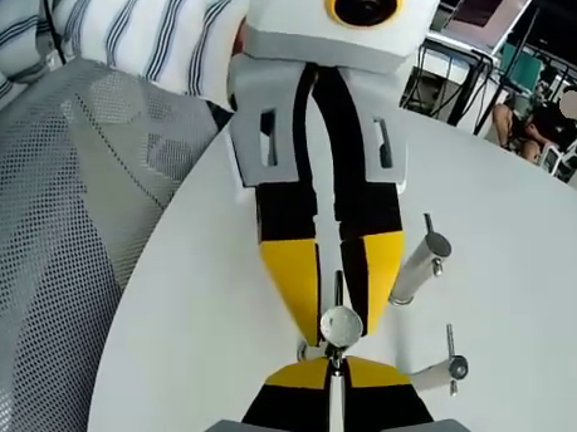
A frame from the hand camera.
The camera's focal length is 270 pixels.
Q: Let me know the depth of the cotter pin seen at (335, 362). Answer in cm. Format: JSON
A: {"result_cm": 10.0}
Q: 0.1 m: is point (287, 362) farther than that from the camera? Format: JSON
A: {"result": true}
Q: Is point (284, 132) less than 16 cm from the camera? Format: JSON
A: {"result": true}
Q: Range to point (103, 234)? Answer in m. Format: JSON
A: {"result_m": 0.201}
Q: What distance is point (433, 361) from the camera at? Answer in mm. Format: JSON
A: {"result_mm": 149}
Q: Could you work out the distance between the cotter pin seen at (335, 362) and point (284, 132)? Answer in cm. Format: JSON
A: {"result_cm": 9.8}
